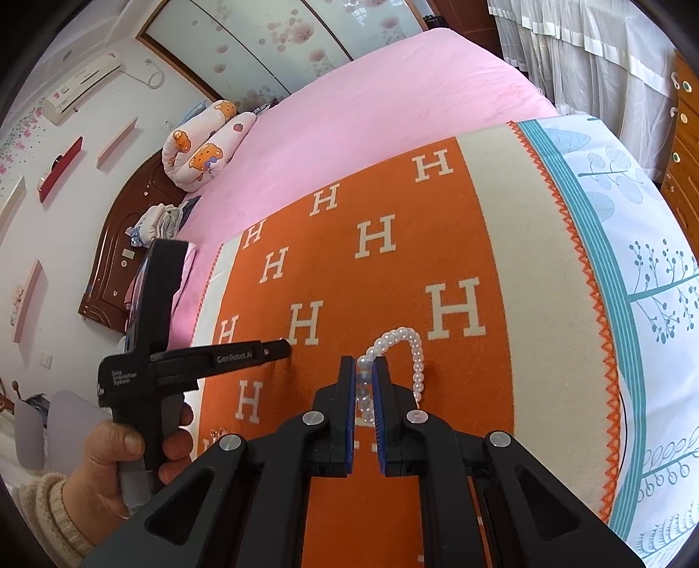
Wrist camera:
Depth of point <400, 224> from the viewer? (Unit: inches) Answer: about 11.8 in
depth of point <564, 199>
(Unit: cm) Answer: about 21.0 cm
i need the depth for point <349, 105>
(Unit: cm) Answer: about 93.6 cm
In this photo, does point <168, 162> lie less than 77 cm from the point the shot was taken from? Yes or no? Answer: no
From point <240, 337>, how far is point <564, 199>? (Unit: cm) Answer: about 44.4 cm
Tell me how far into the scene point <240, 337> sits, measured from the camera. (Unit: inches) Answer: about 13.8 in
